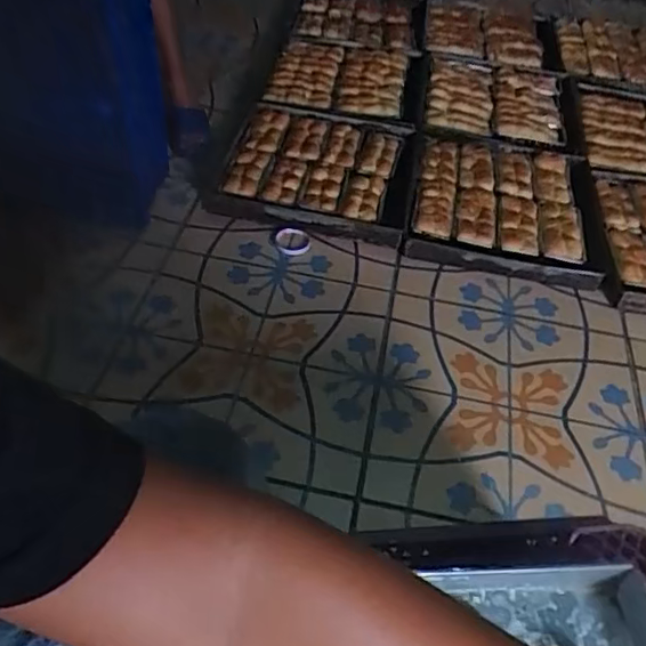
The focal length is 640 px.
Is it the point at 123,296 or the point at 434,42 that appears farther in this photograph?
the point at 434,42

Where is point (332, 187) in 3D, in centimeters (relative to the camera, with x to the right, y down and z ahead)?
(2.4, -33.1, 157.2)

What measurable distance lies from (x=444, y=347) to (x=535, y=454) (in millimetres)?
276

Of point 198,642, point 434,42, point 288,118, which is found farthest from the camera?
point 434,42

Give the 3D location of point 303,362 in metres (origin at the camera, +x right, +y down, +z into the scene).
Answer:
(-0.039, 0.076, 1.240)

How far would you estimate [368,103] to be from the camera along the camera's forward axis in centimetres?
192.9

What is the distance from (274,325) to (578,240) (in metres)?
0.712

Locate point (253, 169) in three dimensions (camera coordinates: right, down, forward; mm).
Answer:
(-172, -383, 1601)

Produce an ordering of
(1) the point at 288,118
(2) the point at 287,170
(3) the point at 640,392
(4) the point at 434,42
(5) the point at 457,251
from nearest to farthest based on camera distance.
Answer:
(3) the point at 640,392 < (5) the point at 457,251 < (2) the point at 287,170 < (1) the point at 288,118 < (4) the point at 434,42

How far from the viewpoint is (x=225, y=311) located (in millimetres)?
1330

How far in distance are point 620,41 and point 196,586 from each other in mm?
2360

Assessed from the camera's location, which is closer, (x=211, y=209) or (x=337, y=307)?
(x=337, y=307)

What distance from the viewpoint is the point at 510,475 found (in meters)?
1.114

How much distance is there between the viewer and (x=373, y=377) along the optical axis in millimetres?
1228

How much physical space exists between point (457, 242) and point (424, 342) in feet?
0.900

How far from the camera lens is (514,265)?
1.421 m

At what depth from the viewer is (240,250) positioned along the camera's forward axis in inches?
57.44

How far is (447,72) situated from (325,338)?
1125mm

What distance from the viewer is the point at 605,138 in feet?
5.586

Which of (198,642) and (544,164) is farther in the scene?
(544,164)

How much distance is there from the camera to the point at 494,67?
1935 millimetres

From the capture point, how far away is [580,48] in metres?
2.087

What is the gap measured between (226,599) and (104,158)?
130.0 centimetres
